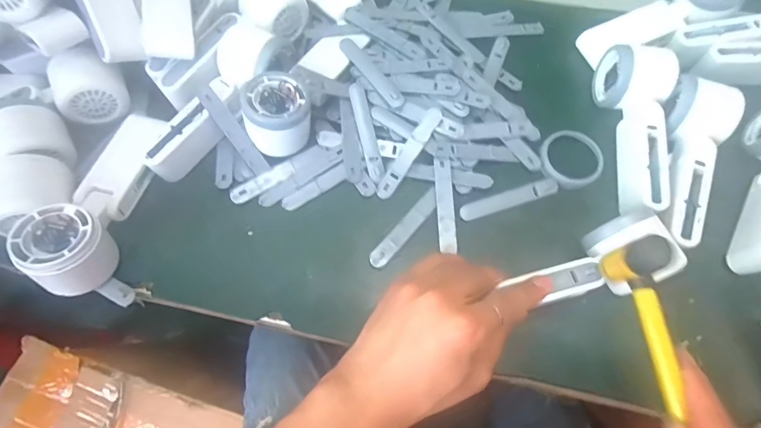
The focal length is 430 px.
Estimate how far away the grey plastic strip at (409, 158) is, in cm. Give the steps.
Edges: (438, 109), (379, 197)
Actual span: about 9.7 cm
Span in pixels = sqrt((438 - 379)^2 + (197 - 109)^2) = 106 px
Depth = focal length * actual span / span in pixels = 430 * 9.7 / 106 = 39.3 cm
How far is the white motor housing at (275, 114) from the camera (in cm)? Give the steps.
Edges: (275, 71), (275, 157)
Actual span: about 7.7 cm
Span in pixels = 157 - 71 = 86 px
Depth = focal length * actual span / span in pixels = 430 * 7.7 / 86 = 38.5 cm
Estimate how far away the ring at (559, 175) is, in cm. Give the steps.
Edges: (540, 159), (603, 159)
Actual span: about 6.0 cm
Span in pixels = 603 - 540 = 63 px
Depth = focal length * actual span / span in pixels = 430 * 6.0 / 63 = 41.0 cm
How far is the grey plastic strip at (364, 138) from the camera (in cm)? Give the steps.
Edges: (354, 82), (379, 183)
Actual span: about 9.6 cm
Span in pixels = sqrt((379 - 354)^2 + (183 - 82)^2) = 104 px
Depth = focal length * actual span / span in pixels = 430 * 9.6 / 104 = 39.7 cm
